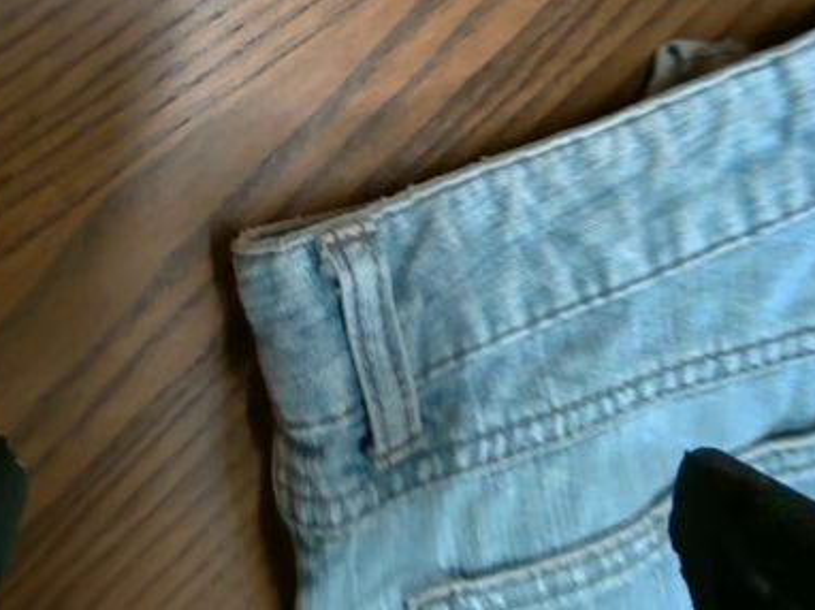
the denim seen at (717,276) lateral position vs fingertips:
right by 3.7 inches
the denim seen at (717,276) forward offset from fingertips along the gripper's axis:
3.1 inches
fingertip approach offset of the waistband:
2.2 inches
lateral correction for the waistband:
right by 0.4 inches
